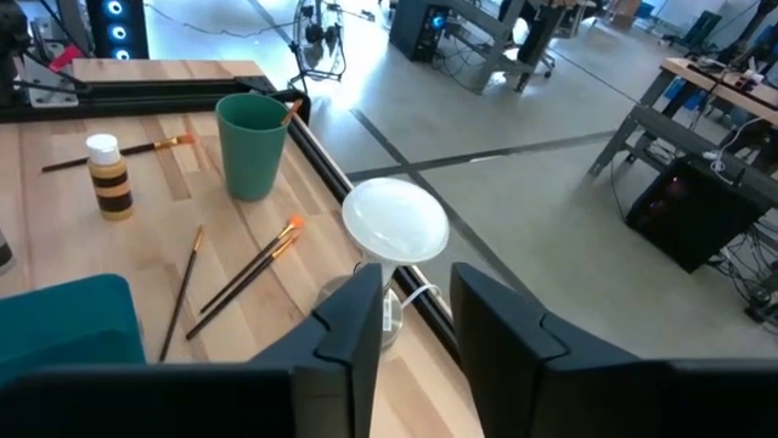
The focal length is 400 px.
1. Is the brushes seen at [249, 274] left or right of the robot hand?
left
2. How far ahead of the fingertips, along the approach axis, is the brushes seen at [249, 274], in centimetres? Just the number.
30.1
